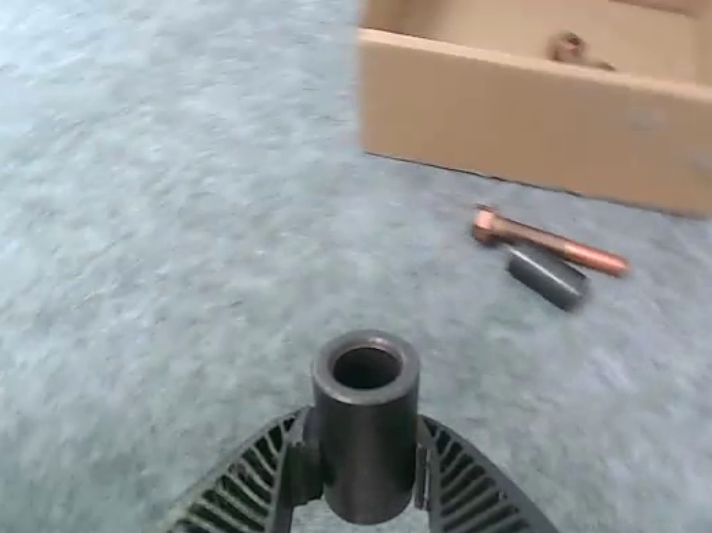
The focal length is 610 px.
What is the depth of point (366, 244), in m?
0.29
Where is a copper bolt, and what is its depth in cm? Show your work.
Location: (491, 228)
Opposite edges: (474, 221), (621, 275)
Span in the image = √((621 − 474)² + (275 − 221)²) = 157 px
True span ≈ 7.4 cm
Distance from the camera = focal length × true span ÷ span in the image = 610 × 7.4 ÷ 157 = 28.8 cm
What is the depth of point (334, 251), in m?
0.29
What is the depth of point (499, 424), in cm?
25.1
